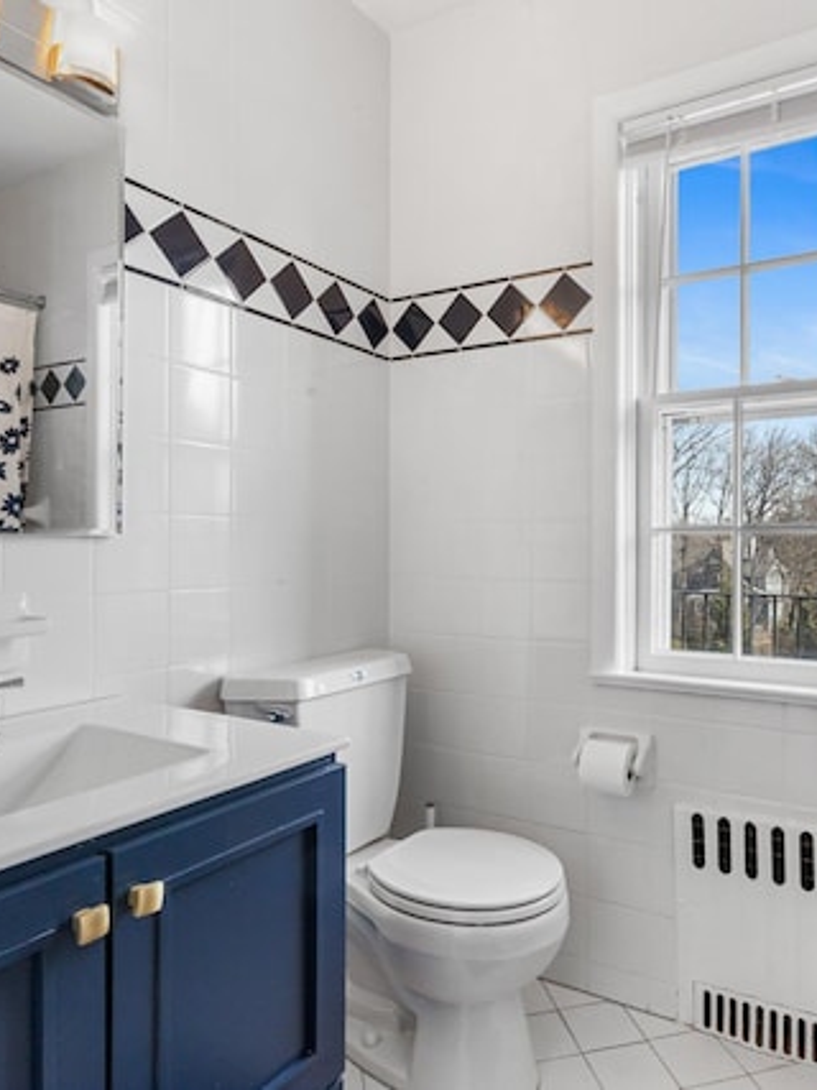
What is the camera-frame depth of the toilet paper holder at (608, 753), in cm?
195.4
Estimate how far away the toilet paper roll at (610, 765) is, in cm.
190.8
